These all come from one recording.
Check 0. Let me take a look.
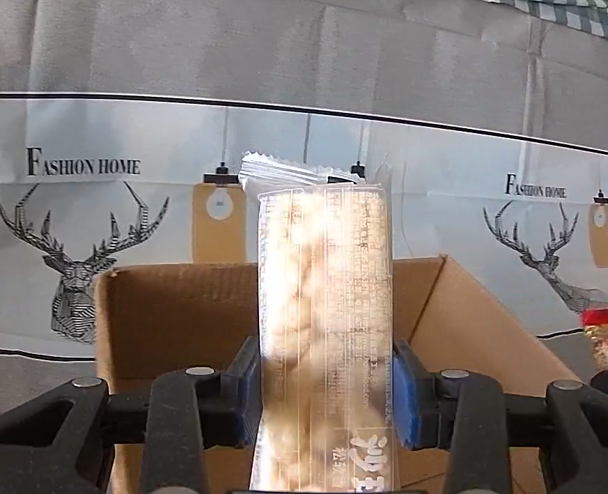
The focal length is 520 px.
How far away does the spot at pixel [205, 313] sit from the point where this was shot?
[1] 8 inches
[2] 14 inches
2
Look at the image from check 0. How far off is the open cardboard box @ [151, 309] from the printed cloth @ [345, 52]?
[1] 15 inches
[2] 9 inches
1
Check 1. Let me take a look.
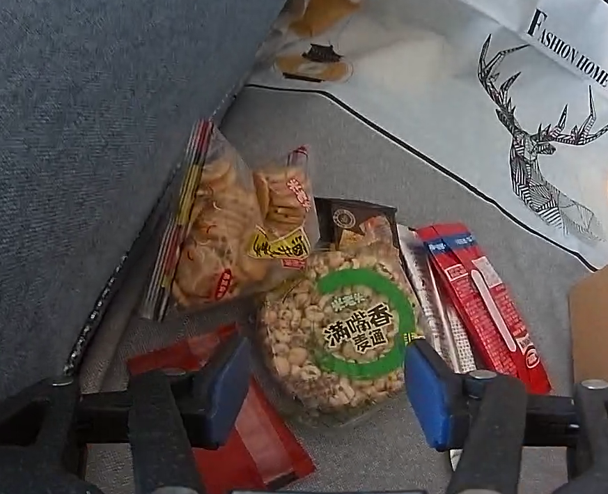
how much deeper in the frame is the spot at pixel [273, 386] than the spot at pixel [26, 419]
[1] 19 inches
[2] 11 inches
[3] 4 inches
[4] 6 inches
4
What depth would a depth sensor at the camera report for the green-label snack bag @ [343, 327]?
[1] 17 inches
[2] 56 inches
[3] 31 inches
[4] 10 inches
4
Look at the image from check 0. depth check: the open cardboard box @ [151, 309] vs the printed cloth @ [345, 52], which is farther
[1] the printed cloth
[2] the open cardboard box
1
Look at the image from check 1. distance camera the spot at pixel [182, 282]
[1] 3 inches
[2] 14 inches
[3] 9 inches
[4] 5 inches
3
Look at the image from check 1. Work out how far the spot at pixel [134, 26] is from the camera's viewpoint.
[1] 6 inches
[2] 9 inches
1
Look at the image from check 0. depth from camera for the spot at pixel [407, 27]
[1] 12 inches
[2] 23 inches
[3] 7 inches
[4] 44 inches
2
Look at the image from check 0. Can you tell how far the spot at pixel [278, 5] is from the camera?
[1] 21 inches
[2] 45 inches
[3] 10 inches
1
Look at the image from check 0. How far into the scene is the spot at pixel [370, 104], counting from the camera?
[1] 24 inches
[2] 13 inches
1
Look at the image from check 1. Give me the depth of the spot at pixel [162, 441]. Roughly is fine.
3 inches
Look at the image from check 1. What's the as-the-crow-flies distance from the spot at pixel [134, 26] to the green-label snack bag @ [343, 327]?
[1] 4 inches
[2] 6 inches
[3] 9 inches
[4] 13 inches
2
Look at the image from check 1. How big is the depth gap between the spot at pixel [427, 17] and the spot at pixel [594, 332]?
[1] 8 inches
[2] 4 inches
2
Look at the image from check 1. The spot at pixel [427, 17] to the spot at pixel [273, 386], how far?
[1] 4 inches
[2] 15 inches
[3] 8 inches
2
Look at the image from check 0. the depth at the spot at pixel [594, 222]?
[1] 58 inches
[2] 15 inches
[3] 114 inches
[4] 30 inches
4
